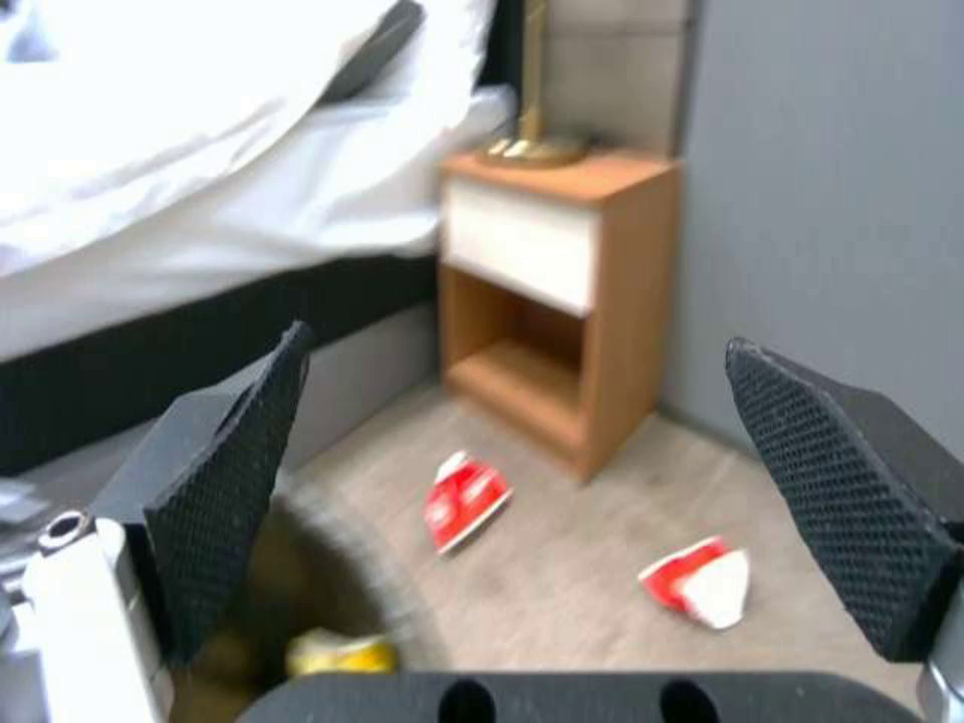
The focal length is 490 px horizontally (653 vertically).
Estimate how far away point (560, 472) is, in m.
1.027
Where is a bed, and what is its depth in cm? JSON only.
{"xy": [201, 182], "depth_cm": 72.1}
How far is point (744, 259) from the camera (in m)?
0.964
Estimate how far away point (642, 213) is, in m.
0.894
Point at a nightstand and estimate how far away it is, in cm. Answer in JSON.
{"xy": [561, 291], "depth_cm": 89.3}
